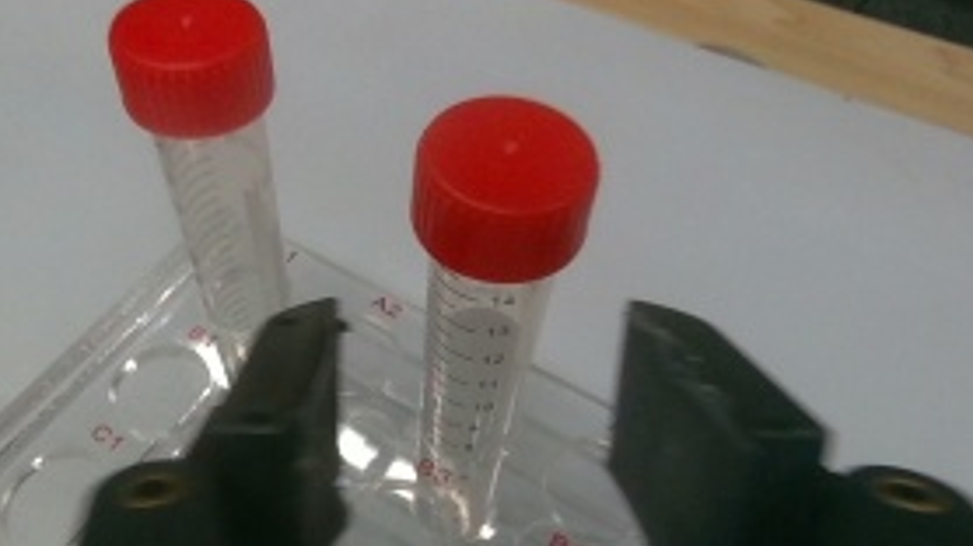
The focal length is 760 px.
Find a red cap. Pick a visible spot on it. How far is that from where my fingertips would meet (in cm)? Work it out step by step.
Where the fingertips would meet: pixel (465, 365), depth ≈ 11.2 cm
Red cap: pixel (187, 36), depth ≈ 9.7 cm
Ahead = object depth − fingertip depth = 9.7 − 11.2 = -1.5 cm
Right of the fingertips ≈ -3.7 cm
Down from the fingertips ≈ -4.3 cm
Straight-line distance = √(ahead² + right² + down²) = √((-1.5)² + (-3.7)² + (-4.3)²) = 5.9 cm
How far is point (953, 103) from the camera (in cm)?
32.4
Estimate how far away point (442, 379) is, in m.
0.11
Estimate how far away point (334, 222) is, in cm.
24.9
